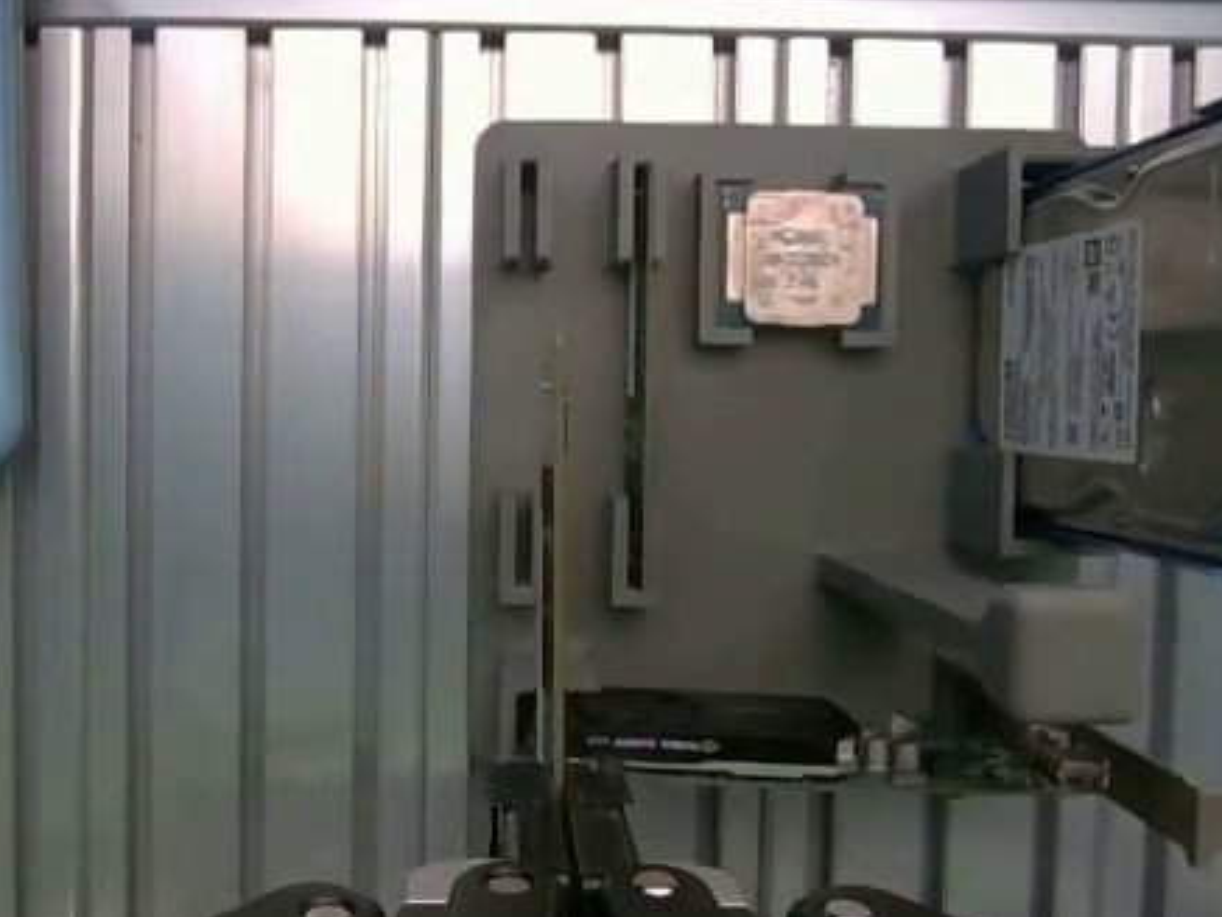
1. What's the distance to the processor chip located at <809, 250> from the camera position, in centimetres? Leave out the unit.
35.7
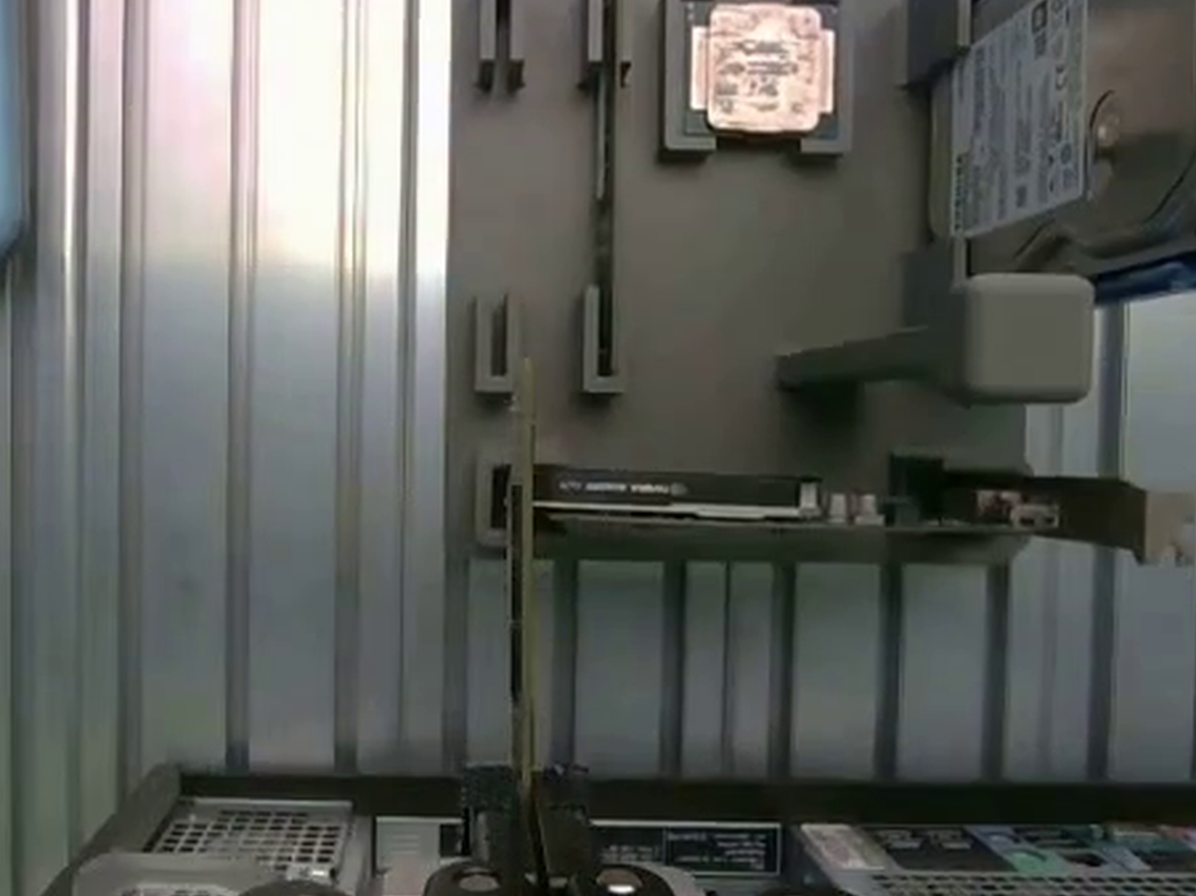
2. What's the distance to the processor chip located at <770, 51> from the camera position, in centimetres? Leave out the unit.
35.6
